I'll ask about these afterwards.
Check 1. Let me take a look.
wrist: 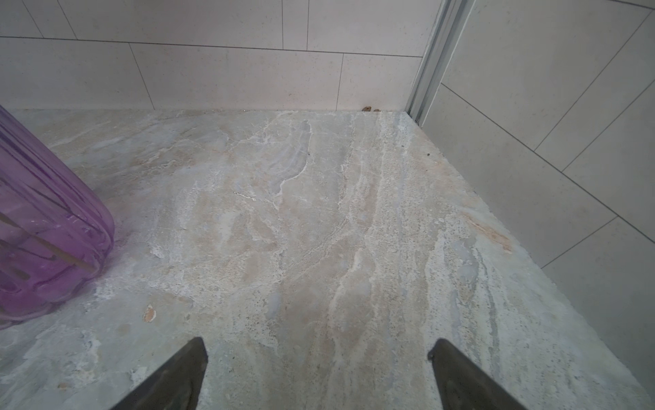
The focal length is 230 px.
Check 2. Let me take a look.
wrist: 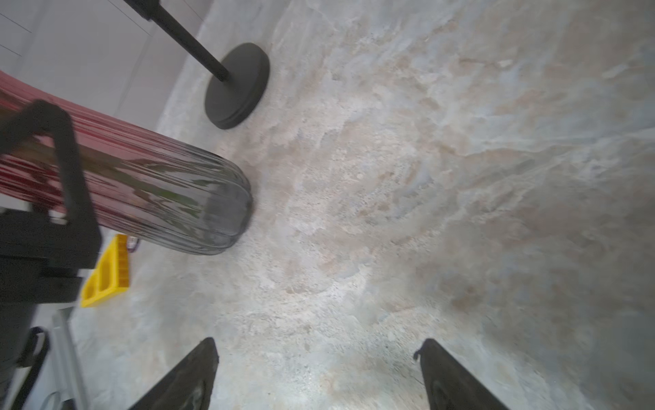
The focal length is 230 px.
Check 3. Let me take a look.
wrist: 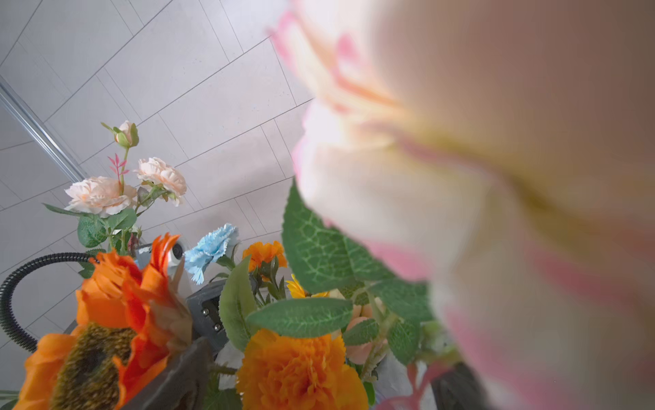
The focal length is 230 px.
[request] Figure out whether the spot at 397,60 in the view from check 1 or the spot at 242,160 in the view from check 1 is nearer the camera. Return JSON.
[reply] {"value": "spot at 242,160 in the view from check 1"}
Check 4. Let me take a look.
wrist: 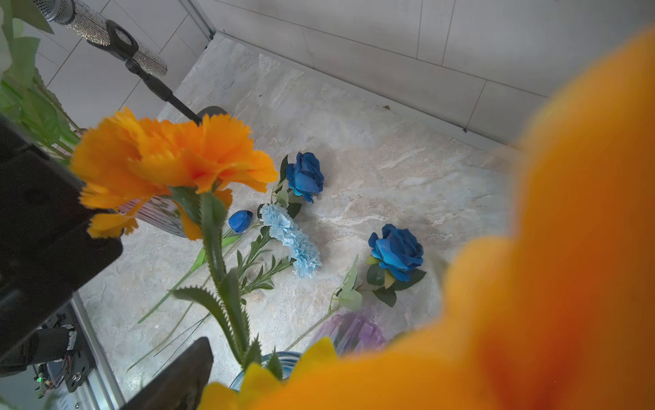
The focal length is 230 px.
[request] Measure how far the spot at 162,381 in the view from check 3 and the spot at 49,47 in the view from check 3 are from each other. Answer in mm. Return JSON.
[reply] {"value_mm": 849}
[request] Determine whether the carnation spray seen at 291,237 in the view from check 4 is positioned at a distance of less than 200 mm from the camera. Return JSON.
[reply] {"value": false}
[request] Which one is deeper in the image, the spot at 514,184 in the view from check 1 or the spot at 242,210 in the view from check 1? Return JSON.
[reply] {"value": "spot at 514,184 in the view from check 1"}
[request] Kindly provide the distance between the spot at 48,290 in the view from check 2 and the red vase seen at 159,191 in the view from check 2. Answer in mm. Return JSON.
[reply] {"value_mm": 88}
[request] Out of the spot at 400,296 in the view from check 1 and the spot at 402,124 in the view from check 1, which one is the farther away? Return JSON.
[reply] {"value": "spot at 402,124 in the view from check 1"}
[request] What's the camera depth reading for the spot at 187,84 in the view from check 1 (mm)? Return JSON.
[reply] {"value_mm": 354}
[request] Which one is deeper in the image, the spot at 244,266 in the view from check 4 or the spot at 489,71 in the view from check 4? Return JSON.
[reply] {"value": "spot at 244,266 in the view from check 4"}
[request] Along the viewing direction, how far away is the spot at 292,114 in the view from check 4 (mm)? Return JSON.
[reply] {"value_mm": 493}
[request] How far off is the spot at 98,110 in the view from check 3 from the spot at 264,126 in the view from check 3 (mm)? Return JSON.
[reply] {"value_mm": 461}
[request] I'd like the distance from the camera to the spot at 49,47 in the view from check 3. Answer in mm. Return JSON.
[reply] {"value_mm": 533}
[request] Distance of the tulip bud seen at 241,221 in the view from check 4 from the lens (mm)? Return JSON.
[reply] {"value_mm": 429}
